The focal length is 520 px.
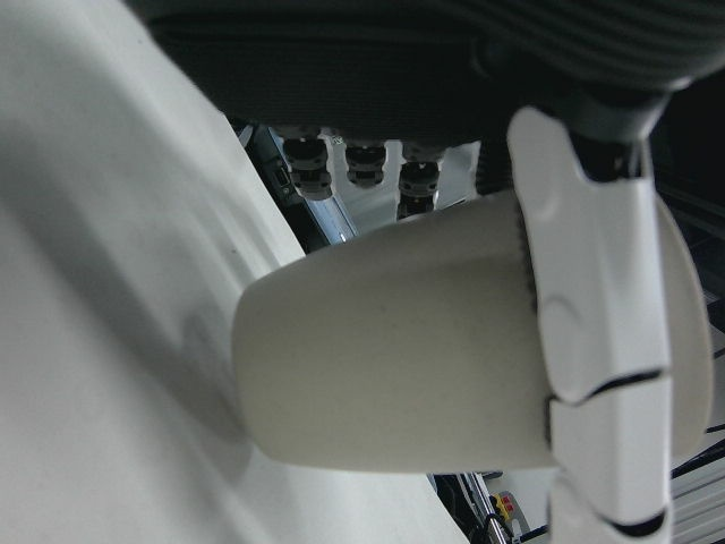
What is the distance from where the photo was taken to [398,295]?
0.362 feet

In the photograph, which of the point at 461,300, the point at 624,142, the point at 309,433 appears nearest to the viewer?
the point at 624,142

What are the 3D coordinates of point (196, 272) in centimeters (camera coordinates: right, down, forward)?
(-5.6, 0.1, 17.4)

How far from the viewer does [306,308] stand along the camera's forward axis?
0.123 m

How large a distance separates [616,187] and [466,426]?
59mm

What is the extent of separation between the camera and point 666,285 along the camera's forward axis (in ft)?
0.318

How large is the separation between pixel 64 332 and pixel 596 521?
0.331 ft

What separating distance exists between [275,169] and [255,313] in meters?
0.344

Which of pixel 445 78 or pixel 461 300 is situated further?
pixel 461 300

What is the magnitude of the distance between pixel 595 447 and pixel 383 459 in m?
0.053

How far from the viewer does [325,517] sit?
0.610 feet

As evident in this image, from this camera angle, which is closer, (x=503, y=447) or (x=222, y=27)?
(x=222, y=27)

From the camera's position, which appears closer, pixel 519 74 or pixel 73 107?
pixel 519 74

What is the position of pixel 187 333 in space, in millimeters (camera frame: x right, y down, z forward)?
(-50, 18, 148)

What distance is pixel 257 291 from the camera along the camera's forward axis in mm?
140

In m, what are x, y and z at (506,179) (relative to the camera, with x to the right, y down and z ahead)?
(0.036, -0.022, 0.131)

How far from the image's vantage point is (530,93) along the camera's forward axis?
2.95 inches

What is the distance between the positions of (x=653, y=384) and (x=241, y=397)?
0.314ft

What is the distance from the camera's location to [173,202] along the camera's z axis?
0.596ft

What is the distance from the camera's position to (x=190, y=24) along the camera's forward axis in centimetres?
7.5

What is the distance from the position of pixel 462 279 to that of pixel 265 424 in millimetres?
64

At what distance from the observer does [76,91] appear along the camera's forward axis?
15.0cm

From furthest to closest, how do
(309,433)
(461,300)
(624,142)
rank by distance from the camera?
(309,433) > (461,300) > (624,142)
